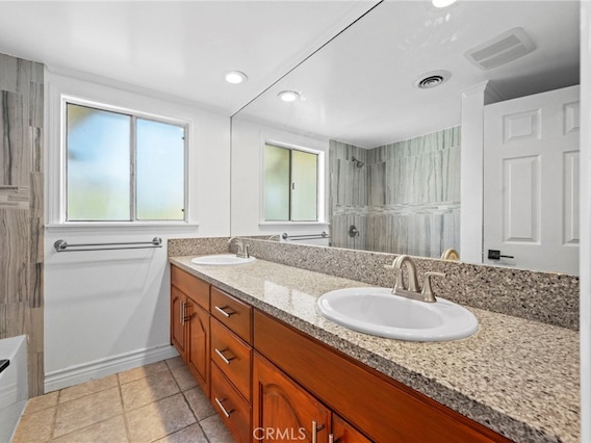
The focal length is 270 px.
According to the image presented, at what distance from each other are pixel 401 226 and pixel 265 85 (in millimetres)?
1441

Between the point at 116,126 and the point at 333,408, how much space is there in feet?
7.54

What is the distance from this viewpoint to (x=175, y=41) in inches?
57.7

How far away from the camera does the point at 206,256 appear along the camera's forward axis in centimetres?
218

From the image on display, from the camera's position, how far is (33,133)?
1579 millimetres

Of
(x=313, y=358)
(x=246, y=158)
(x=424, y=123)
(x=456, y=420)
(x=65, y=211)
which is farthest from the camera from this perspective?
(x=246, y=158)

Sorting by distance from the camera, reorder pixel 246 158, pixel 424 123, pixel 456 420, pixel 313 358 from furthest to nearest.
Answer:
pixel 246 158, pixel 424 123, pixel 313 358, pixel 456 420

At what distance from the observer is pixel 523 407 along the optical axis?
442 millimetres

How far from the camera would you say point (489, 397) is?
18.2 inches

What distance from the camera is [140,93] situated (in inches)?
77.9

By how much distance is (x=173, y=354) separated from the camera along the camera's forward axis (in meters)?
2.15

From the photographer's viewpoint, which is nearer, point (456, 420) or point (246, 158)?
point (456, 420)

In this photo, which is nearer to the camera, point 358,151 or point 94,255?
point 358,151

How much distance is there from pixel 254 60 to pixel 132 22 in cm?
68

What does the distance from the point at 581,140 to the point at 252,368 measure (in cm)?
111

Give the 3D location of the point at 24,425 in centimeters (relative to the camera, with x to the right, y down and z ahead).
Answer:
(-147, 111, 136)

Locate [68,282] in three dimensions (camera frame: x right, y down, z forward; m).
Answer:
(-1.53, 0.41, 1.71)

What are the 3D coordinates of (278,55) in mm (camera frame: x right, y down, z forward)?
(-111, -1020, 1634)

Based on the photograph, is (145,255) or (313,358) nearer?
(313,358)

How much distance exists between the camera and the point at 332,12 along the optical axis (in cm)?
131

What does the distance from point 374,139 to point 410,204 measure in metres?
0.38

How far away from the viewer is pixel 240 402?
1.12 meters

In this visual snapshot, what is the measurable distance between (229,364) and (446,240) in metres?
1.06
